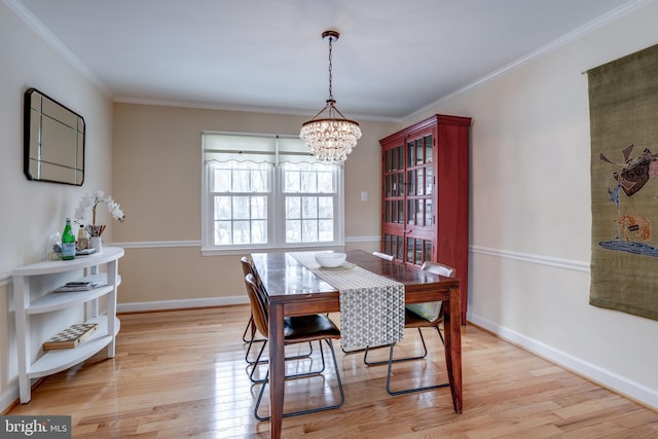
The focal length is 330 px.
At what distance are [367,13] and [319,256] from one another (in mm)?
1673

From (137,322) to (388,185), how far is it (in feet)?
11.0

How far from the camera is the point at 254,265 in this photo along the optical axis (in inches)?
102

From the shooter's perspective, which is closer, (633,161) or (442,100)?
(633,161)

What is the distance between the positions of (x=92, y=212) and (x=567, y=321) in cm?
423

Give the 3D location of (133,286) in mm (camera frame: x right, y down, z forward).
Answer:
(-2283, 779, 3893)

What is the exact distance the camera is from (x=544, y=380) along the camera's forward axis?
2.35 m

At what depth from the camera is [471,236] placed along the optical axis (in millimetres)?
3465

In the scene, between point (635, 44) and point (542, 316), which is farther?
point (542, 316)

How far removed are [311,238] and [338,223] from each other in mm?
433

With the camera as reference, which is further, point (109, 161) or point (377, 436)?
point (109, 161)

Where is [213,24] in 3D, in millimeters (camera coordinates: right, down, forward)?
(-809, -1366, 2334)

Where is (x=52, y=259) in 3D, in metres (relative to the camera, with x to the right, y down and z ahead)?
(-2.04, 0.30, 2.47)

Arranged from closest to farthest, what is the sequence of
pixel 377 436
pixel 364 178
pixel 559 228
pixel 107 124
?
pixel 377 436 < pixel 559 228 < pixel 107 124 < pixel 364 178

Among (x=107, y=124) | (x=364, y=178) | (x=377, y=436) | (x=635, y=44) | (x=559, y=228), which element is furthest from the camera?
(x=364, y=178)

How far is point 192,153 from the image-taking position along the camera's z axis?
13.3 feet

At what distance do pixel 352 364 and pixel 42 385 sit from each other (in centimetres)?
217

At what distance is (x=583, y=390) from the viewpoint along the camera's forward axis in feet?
7.34

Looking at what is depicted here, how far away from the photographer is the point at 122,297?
3873 mm

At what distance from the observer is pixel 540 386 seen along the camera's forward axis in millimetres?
2285

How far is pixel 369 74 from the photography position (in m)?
3.21

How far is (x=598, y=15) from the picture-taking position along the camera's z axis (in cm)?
223

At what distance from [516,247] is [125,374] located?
10.9 feet
